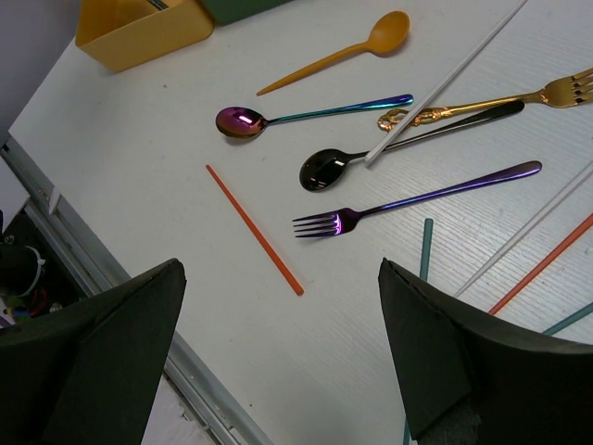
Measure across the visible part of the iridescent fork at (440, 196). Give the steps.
Physical span ≈ 21.3 cm
Edges: (296, 232), (537, 173)
Apparent span = sqrt((537 - 296)^2 + (232 - 173)^2) = 248 px
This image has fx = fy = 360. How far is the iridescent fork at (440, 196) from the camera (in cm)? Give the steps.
Depth = focal length * physical span / apparent span = 360 * 21.3 / 248 = 30.9 cm
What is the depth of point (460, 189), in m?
0.311
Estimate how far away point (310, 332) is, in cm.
33.1
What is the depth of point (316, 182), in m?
0.359
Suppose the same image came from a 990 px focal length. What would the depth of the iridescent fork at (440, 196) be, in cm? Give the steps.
Depth = focal length * physical span / apparent span = 990 * 21.3 / 248 = 85.0 cm
